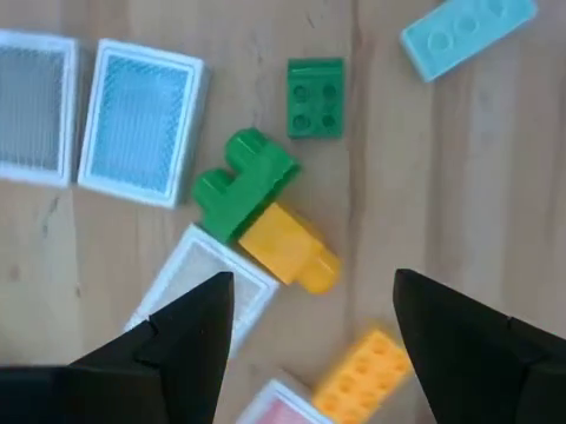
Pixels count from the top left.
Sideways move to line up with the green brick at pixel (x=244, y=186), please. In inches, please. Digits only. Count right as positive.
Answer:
-1.1
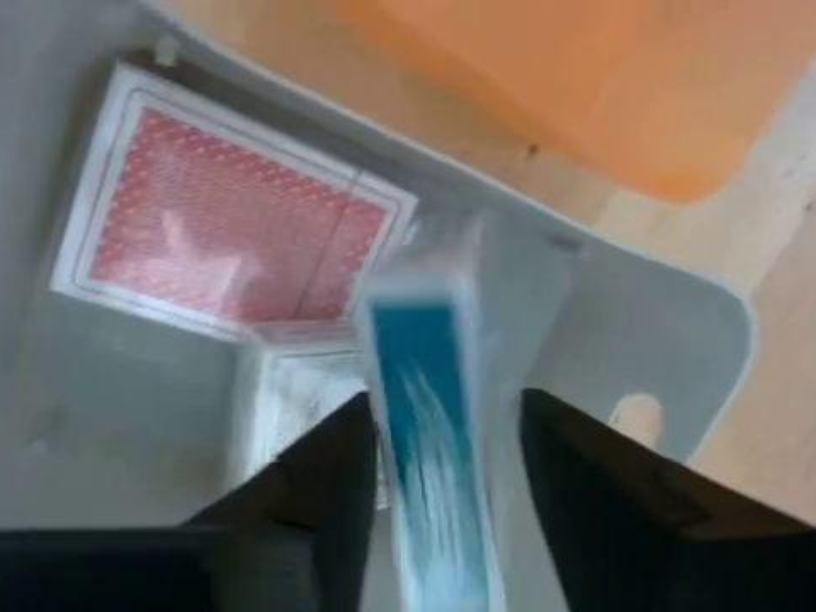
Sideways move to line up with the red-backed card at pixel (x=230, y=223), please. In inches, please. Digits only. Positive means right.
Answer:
-2.3
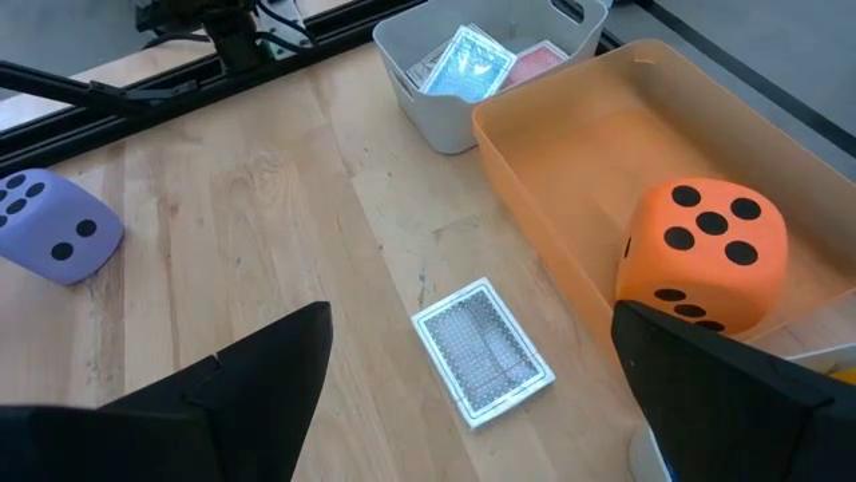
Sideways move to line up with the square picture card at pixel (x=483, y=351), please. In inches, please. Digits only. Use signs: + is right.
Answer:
1.1
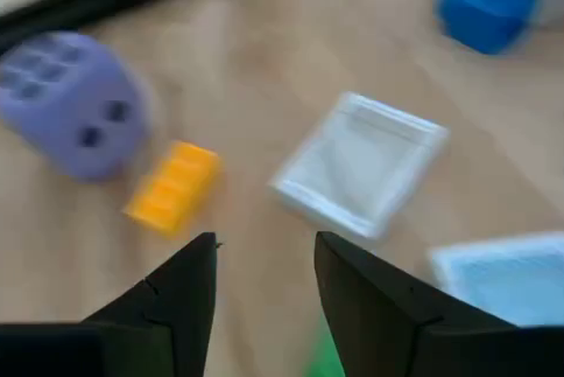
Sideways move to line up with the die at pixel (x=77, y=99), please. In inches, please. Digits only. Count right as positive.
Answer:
-4.3
